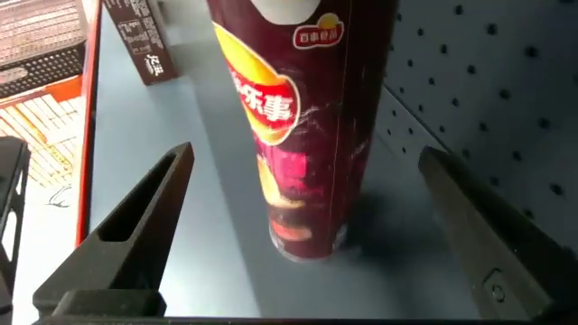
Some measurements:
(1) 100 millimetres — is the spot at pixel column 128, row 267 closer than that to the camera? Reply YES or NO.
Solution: YES.
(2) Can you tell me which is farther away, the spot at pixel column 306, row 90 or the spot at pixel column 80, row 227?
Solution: The spot at pixel column 80, row 227 is the more distant one.
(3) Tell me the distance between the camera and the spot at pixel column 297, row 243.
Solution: It's 204 millimetres away.
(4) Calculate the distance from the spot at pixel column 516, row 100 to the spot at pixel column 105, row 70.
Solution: Approximately 500 millimetres.
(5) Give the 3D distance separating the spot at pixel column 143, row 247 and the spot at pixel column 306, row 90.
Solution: 70 millimetres
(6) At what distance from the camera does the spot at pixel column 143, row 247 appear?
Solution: 80 millimetres.
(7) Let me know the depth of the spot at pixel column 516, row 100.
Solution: Roughly 159 millimetres from the viewpoint.
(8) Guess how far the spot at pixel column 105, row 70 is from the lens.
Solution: Estimated at 446 millimetres.
